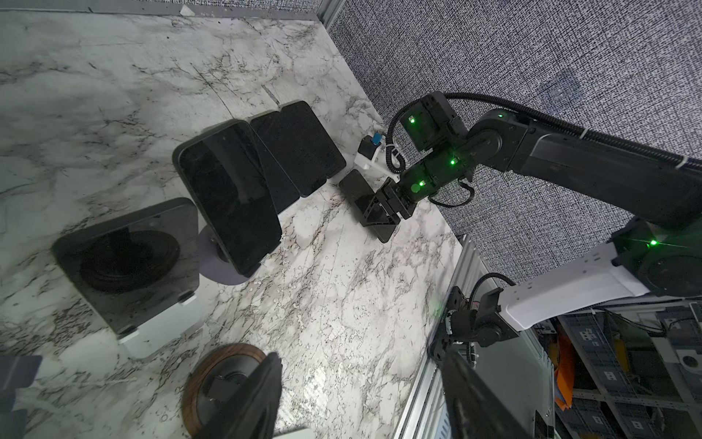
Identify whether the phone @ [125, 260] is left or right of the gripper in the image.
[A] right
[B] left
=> [B]
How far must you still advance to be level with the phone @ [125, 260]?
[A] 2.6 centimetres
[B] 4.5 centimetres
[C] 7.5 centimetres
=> [C]
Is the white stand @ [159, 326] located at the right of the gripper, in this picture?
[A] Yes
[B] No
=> [B]
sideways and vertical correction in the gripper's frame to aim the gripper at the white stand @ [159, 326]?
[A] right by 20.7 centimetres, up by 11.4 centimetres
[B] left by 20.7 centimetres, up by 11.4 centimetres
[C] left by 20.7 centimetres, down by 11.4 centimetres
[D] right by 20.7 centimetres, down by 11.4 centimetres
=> [C]
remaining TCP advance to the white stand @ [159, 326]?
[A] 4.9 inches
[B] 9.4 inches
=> [A]
